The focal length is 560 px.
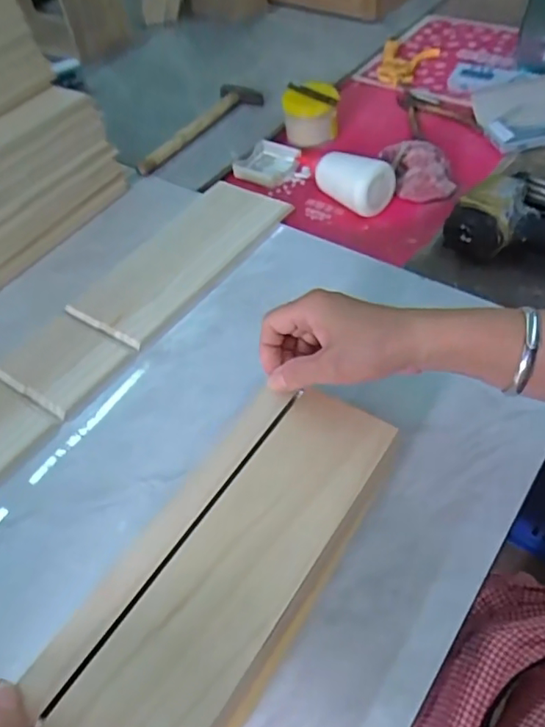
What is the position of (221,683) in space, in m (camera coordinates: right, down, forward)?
(-0.029, 0.182, 0.317)

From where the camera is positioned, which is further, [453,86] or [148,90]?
[148,90]

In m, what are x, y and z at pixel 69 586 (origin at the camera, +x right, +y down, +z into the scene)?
(-0.154, 0.169, 0.422)

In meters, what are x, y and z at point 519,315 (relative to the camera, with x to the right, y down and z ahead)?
(0.164, -0.032, 0.370)

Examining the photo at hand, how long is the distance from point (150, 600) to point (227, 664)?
0.192 ft

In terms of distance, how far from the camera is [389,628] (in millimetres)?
380

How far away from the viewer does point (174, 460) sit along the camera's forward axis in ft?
1.56

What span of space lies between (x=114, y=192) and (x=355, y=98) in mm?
402

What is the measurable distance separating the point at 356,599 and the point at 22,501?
0.28 metres

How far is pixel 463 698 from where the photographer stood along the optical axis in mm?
375

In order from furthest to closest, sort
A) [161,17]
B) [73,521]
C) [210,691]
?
[161,17] → [73,521] → [210,691]

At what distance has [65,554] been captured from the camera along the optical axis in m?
0.43

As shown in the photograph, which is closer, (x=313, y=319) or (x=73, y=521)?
(x=313, y=319)

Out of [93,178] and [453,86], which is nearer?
[93,178]

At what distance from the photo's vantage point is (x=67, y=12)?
39.17 inches

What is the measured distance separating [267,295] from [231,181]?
0.24 metres

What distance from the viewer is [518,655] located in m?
0.37

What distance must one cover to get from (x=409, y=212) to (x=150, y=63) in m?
0.73

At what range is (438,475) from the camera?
1.476ft

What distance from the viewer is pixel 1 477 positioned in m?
0.49

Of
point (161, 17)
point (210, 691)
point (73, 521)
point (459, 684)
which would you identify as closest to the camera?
point (210, 691)

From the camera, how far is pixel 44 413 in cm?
51.7

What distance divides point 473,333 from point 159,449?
0.27 m
